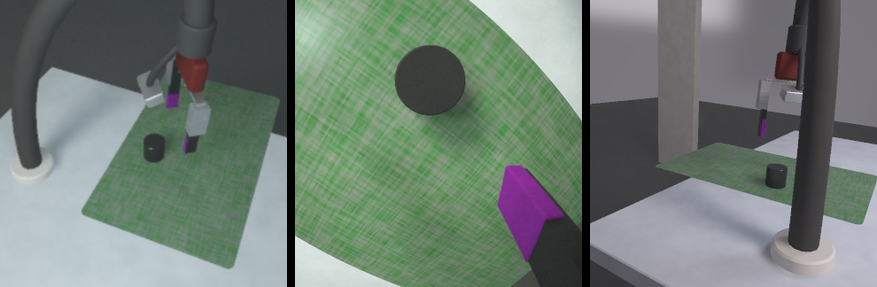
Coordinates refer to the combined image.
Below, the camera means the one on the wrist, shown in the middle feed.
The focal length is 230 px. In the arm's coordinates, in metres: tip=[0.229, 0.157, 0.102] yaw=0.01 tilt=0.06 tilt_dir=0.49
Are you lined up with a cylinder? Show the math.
Cylinder: pixel (429, 80)
Going straight down, the gripper lands at: (391, 128)
Offset right in the image ≈ 0.025 m
Offset up in the image ≈ 0.045 m
Image right, in the arm's axes = (cos(yaw), sin(yaw)) = (cos(0.01), sin(0.01)) = (1.000, 0.010)
Image up, in the arm's axes = (-sin(yaw), cos(yaw)) = (-0.010, 1.000)
Move = offset right · image right + offset up · image up = 0.025 · (1.000, 0.010) + 0.045 · (-0.010, 1.000) = (0.025, 0.045) m
Goal = tip + move = (0.229, 0.157) + (0.025, 0.045) = (0.254, 0.202) m
Distance to move = √(0.025² + 0.045²) = 0.051 m
Lined up (within 0.02 m)? 0.051 ≥ 0.02, so no
